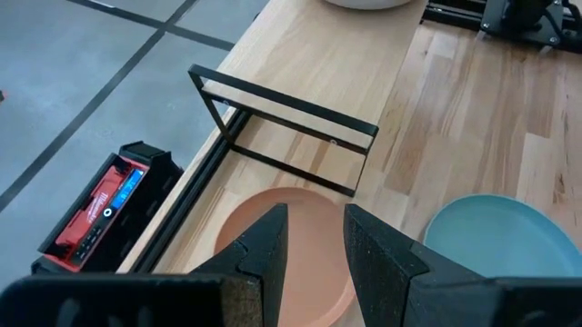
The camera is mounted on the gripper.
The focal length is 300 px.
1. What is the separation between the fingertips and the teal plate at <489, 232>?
14.7 inches away.
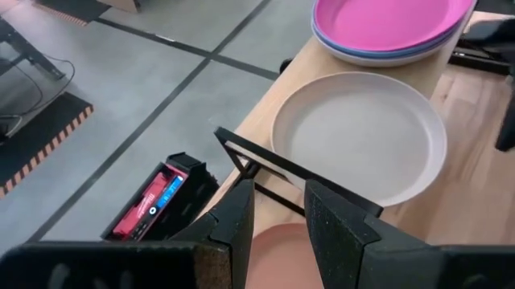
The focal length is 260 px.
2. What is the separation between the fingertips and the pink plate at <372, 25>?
14.4 inches away.
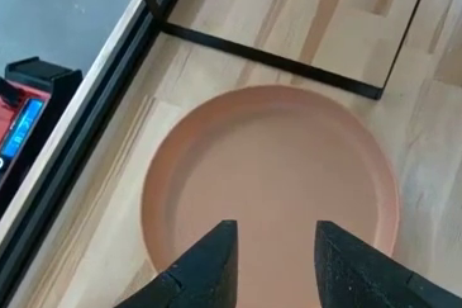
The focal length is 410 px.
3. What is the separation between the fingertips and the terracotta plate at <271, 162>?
8.5 inches away.
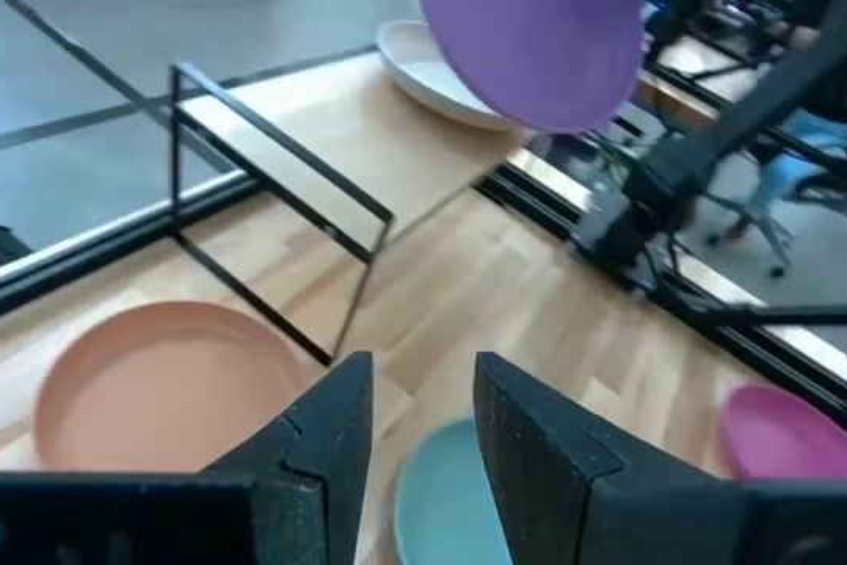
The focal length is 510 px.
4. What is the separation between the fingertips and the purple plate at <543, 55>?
12.8 inches away.
